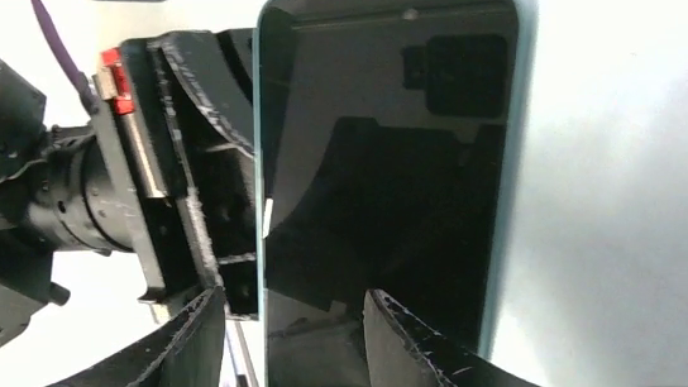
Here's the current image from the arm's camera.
end effector tip to the phone at pixel (x=385, y=81) distance ... 6.6 centimeters
